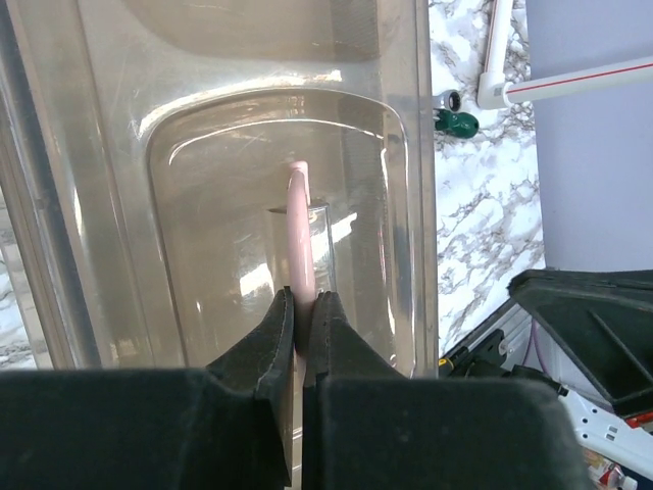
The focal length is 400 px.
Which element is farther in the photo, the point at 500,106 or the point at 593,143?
the point at 593,143

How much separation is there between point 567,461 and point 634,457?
59.6 cm

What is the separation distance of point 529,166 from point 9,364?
744 millimetres

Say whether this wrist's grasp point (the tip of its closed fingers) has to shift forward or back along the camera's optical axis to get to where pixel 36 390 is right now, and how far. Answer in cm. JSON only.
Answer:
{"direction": "back", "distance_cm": 11.6}

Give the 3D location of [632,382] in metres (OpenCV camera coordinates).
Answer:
(0.160, 0.070, 0.209)

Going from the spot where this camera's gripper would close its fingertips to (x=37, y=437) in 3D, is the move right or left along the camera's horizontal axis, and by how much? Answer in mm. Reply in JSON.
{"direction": "left", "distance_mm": 16}

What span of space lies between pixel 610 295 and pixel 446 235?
1.274 feet

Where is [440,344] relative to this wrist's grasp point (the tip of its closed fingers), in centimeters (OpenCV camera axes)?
(17.7, 12.7, 46.5)

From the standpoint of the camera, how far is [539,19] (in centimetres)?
62.9

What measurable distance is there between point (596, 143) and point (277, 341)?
2.396ft

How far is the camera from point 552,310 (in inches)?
8.25

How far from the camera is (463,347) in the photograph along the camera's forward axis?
2.137 feet

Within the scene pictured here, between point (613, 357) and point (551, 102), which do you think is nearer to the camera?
point (613, 357)

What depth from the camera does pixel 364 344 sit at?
9.3 cm

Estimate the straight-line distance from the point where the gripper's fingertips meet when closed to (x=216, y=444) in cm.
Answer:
10.9

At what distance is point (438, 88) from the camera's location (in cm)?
52.7

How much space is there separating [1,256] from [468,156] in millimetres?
553

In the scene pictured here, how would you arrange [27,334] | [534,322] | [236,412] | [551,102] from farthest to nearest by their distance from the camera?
[534,322]
[551,102]
[27,334]
[236,412]

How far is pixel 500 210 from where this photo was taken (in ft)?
2.15

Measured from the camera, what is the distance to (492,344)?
69.4 centimetres

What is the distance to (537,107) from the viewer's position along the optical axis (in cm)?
68.6

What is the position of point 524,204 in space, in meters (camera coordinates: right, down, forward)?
(0.345, -0.080, 0.700)

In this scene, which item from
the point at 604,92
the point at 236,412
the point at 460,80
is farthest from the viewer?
the point at 604,92

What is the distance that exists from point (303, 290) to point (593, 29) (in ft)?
2.26

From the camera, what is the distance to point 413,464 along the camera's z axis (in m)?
0.03

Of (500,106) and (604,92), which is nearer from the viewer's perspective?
(500,106)

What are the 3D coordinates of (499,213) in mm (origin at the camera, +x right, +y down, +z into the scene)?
(281, -59, 656)
